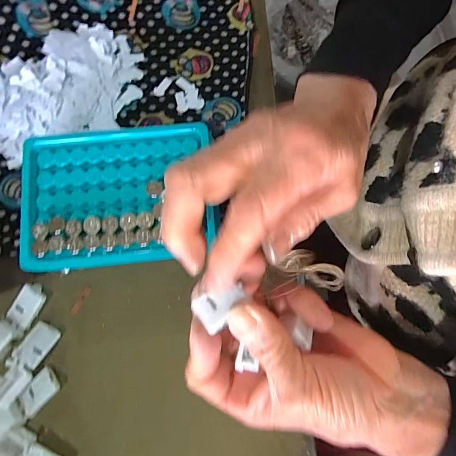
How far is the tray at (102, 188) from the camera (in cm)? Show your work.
Edge pixels: (24, 143), (211, 141)
Physical span ≈ 13.6 cm
Span in pixels = √((211 − 24)² + (143 − 141)²) = 187 px
Focal length ≈ 350 px
Depth = focal length × physical span ÷ span in pixels = 350 × 13.6 ÷ 187 = 25.5 cm
